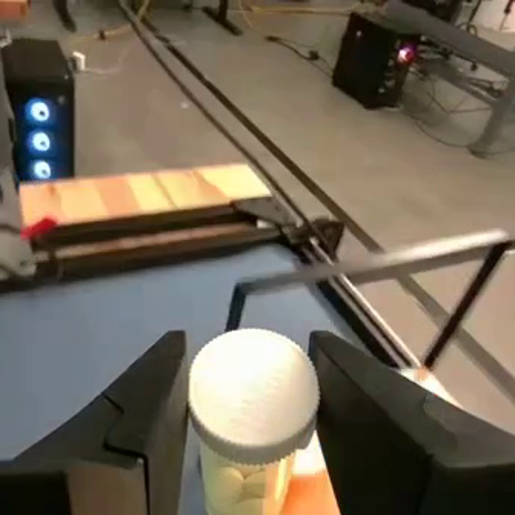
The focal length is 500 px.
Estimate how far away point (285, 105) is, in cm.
320.1
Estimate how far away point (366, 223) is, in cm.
227.5
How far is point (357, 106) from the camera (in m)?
3.34
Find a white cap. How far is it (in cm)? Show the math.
Location: (252, 374)
Endpoints: (254, 329), (254, 463)
Size in the image = 463 - 329 = 134 px
Real size ≈ 2.5 cm
Depth = focal length * real size / size in the image = 500 * 2.5 / 134 = 9.3 cm
